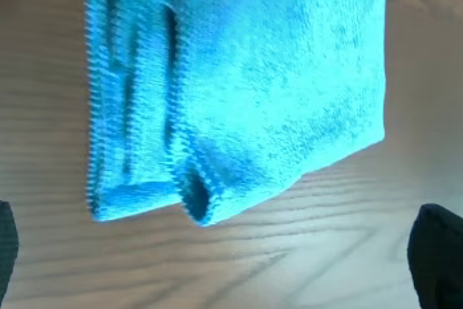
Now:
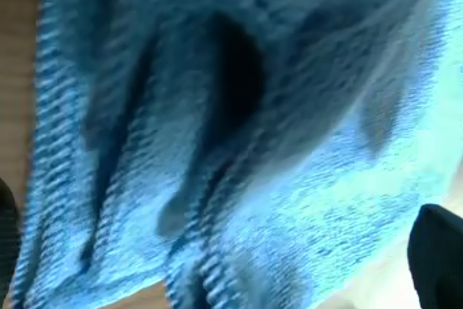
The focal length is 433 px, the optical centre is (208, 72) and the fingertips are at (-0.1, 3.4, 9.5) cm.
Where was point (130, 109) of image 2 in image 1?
[132, 57]
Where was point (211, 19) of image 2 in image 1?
[160, 7]
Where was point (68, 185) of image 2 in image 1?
[111, 115]
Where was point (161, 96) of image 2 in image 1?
[144, 47]
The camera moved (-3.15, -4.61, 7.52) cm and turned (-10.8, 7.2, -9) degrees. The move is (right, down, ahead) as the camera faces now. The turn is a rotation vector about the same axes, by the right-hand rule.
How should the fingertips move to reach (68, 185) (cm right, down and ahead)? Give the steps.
Match in image 1: (111, 115)
Lens distortion: small
Without the rotation = (111, 115) rotated by (10.8, -7.2, 9) degrees = (52, 13)
Shift in y = 13 - 185 = -172 px
Pixels from centre = 13 - 72 = -59 px
Depth = (focal length · move down - pixels from centre · move ahead) / shift = (433 · (-4.61) - (-59) · 7.52) / (-172) = (-1996.13 - (-443.68)) / (-172) = -1552.45 / (-172) = 9.0 cm
Right of the camera = (x - centre x) · depth / focal length = (68 - 208) · 9.0 / 433 = -2.9 cm
Down from the camera = (y - centre y) · depth / focal length = (185 - 72) · 9.0 / 433 = 2.3 cm
From the fingertips = (right, down, depth) - fingertips = (-2.9, 2.3, 9.0) - (-0.1, 3.4, 9.5) = (-2.8, -1.1, -0.5) cm
Between the fingers? maybe
